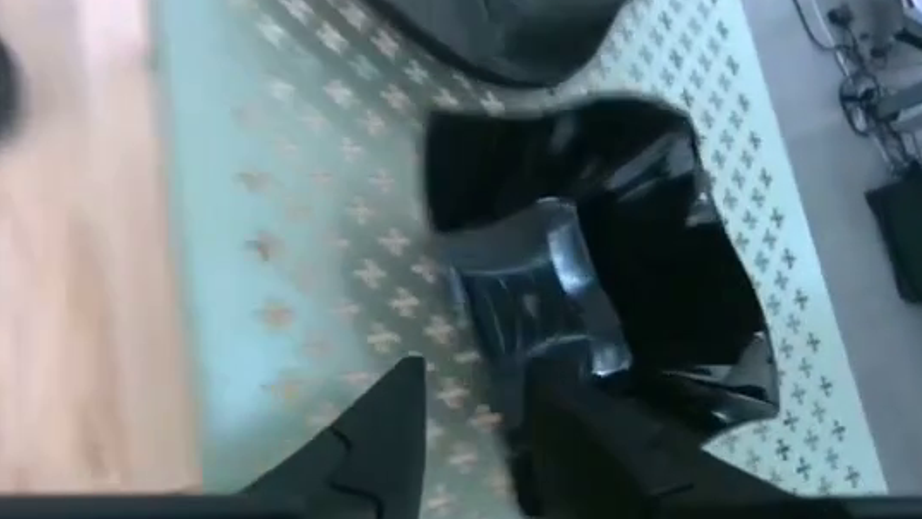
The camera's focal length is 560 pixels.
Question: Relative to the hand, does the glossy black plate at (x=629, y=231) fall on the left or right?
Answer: right

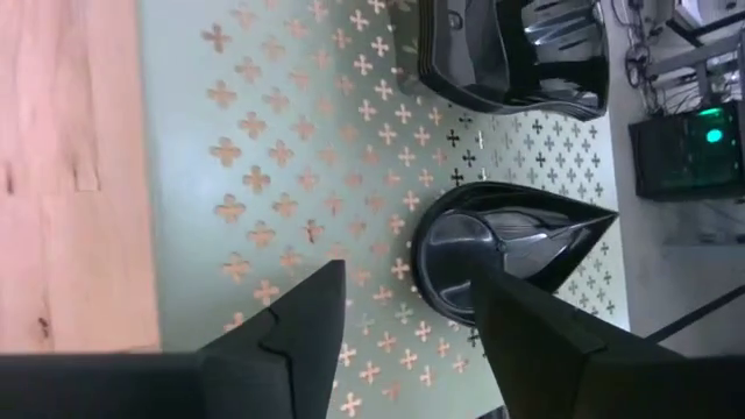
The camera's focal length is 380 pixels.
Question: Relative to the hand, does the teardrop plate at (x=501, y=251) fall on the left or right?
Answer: right

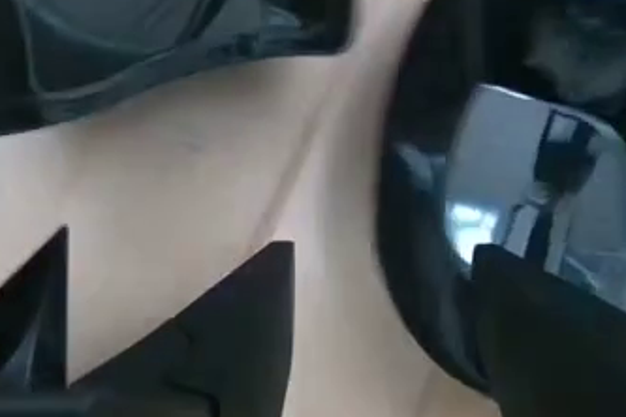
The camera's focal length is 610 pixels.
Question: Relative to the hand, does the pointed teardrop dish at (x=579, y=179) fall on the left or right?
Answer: right

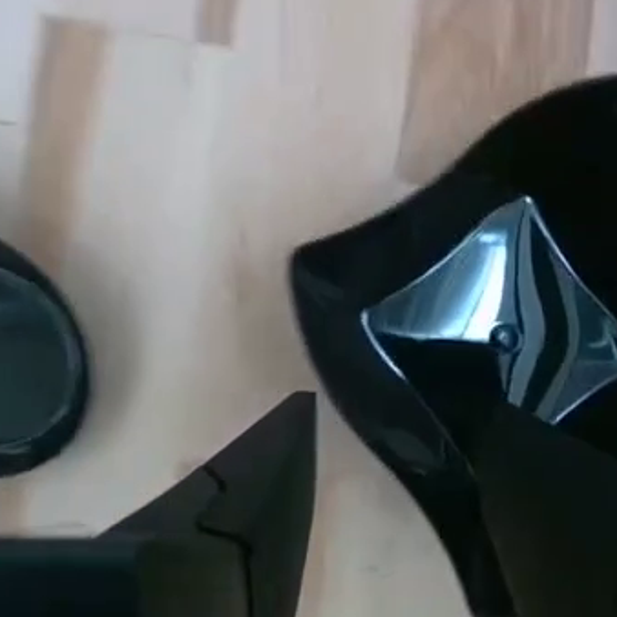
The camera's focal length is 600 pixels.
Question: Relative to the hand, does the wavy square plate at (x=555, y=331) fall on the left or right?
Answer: right

